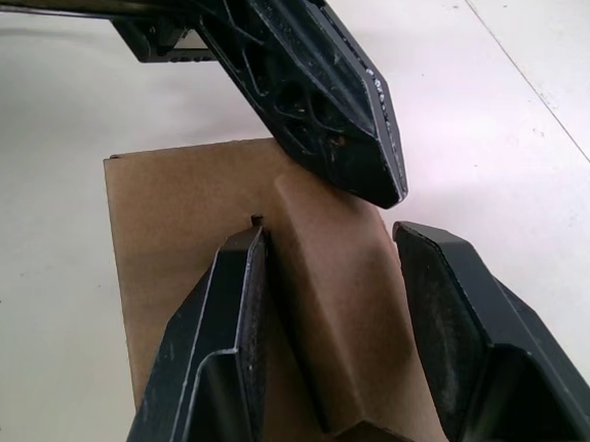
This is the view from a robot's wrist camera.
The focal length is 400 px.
Along the camera's viewing axis, the spot at 224,304 is sixty-six millimetres out.
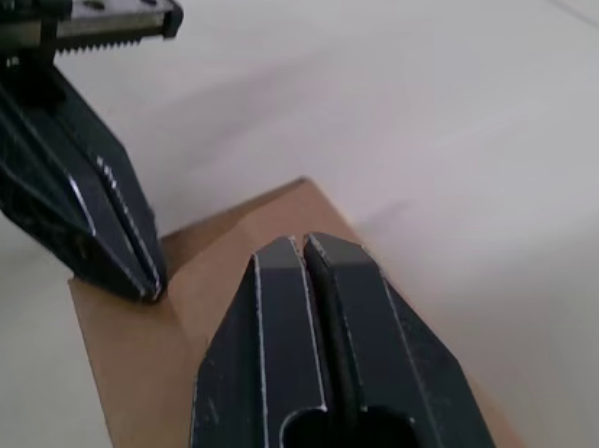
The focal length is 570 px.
Along the camera's viewing axis, the spot at 174,321 is one hundred twenty millimetres out.
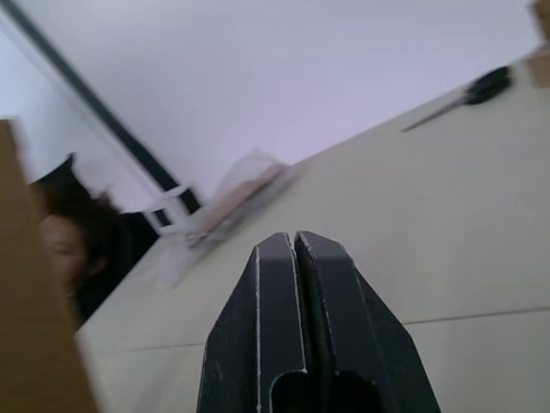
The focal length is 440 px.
Along the camera's viewing axis, the spot at 282,179 is six hundred seventy-six millimetres out.
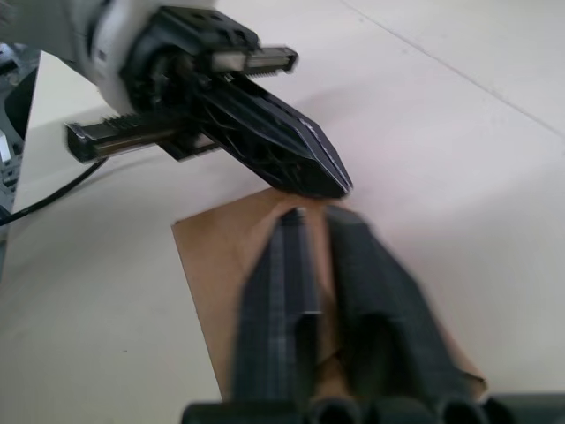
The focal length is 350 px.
Along the camera's viewing axis, the spot at 36,128 is three hundred twenty-eight millimetres out.
